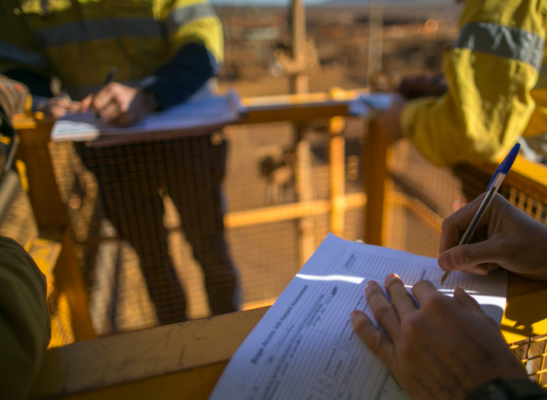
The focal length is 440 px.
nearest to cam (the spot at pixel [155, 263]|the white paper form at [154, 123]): The white paper form at [154, 123]
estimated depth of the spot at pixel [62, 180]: 96.9 cm
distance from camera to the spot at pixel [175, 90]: 92.1 cm
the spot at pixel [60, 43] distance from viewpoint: 95.5 cm
